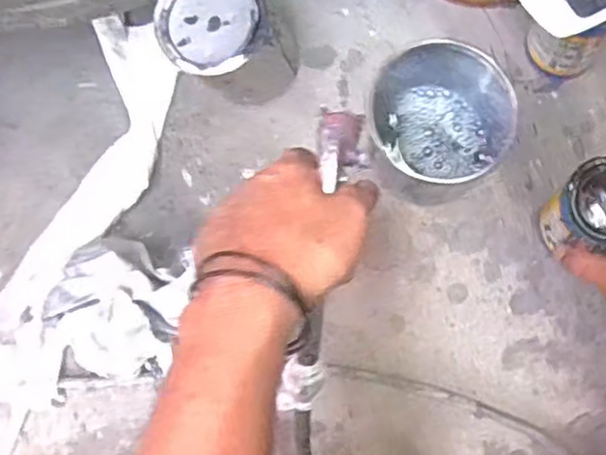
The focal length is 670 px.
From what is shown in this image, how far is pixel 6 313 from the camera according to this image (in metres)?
0.705

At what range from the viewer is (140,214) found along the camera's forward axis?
2.345 ft

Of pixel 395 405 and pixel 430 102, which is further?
pixel 395 405

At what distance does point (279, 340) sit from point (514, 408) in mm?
378

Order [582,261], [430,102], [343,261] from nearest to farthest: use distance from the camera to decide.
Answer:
[343,261]
[430,102]
[582,261]

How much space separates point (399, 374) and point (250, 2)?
365 millimetres

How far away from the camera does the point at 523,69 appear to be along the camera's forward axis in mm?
649

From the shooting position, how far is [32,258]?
71.2 cm

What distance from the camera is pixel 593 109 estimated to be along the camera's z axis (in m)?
0.629

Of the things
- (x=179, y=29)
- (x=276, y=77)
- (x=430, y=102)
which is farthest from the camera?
(x=276, y=77)

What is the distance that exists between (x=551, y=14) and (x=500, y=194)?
19.6 cm

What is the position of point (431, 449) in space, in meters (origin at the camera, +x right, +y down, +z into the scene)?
(0.122, 0.206, 0.624)

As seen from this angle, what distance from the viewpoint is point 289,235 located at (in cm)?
34.6

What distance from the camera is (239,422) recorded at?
293mm

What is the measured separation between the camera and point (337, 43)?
683 millimetres

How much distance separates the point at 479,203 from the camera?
64.1 centimetres

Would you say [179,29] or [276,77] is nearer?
[179,29]

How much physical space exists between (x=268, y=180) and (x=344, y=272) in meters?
0.077

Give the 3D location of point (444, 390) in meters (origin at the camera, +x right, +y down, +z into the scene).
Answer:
(0.134, 0.153, 0.625)

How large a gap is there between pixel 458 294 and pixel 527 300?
0.066 meters

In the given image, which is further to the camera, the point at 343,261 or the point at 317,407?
the point at 317,407

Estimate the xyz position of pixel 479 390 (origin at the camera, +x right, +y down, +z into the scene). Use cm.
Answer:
(16.7, 15.3, 62.0)

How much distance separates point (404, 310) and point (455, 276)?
0.194ft
